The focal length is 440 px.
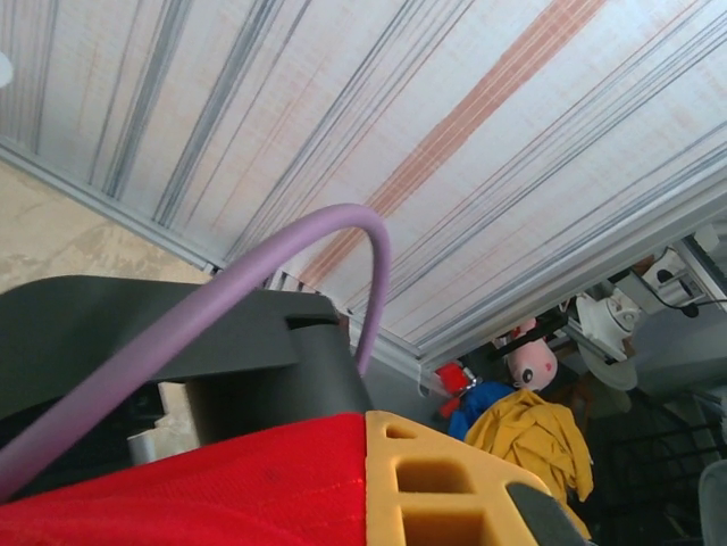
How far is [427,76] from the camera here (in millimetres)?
446

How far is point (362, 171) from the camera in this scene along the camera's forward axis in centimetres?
53.3

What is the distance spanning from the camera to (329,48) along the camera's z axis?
44.1 centimetres

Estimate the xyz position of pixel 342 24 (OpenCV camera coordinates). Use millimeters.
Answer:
(-16, -237, 424)

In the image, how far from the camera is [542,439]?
655 millimetres

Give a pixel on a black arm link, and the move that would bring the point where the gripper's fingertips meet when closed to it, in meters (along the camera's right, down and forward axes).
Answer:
[233,338], offset (-0.037, -0.015, 0.033)

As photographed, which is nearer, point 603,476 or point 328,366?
point 328,366

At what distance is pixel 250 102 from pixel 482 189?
28.5 centimetres

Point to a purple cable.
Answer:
[227, 297]

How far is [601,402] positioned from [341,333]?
104.05 inches

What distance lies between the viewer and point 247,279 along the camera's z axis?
0.092 meters

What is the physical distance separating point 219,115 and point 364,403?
0.450 metres

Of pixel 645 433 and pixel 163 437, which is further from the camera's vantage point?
pixel 645 433

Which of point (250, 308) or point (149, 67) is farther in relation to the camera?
point (149, 67)

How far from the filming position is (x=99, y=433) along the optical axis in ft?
0.384

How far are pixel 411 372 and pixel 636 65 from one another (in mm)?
510

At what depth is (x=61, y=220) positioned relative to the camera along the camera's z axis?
1.703 feet

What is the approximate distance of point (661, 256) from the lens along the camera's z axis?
0.672 metres

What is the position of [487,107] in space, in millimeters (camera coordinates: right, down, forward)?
(134, -168, 457)
